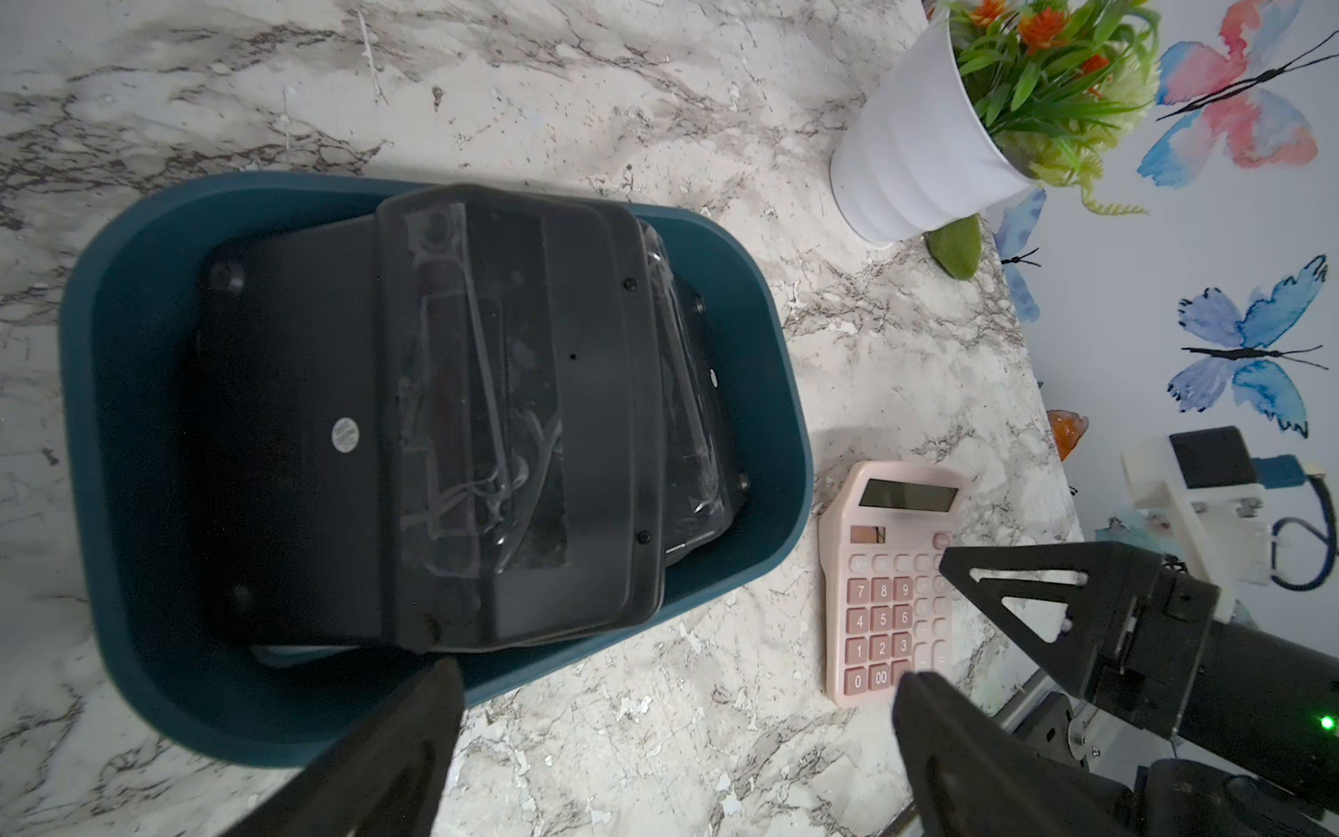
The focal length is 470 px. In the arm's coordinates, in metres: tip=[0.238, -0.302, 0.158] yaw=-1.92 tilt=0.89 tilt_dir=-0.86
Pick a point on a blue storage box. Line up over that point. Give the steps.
Blue storage box: pixel (281, 699)
Spot straight below the gripper: (558, 642)
Gap right in the image ≈ -0.078 m
Gap up in the image ≈ -0.014 m
Image right, in the arm's axes = (cos(yaw), sin(yaw)) = (cos(-1.92), sin(-1.92)) = (-0.342, -0.940)
Image up, in the arm's axes = (-sin(yaw), cos(yaw)) = (0.940, -0.342)
Move = gap right × image right + gap up × image up = -0.078 × (-0.342, -0.940) + (-0.014) × (0.940, -0.342) = (0.014, 0.078) m
New position = tip + move = (0.238, -0.302) + (0.014, 0.078) = (0.252, -0.224) m
Length of the move = √(0.014² + 0.078²) = 0.079 m
Lined up to begin with (within 0.02 m)? 0.079 ≥ 0.02, so no
